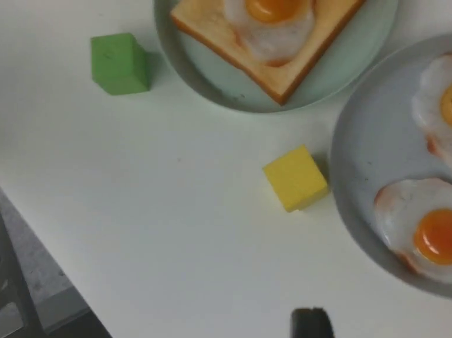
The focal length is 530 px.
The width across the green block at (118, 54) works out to four centimetres.
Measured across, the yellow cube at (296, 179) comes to three centimetres.
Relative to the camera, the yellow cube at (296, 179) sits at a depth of thirty-eight centimetres.
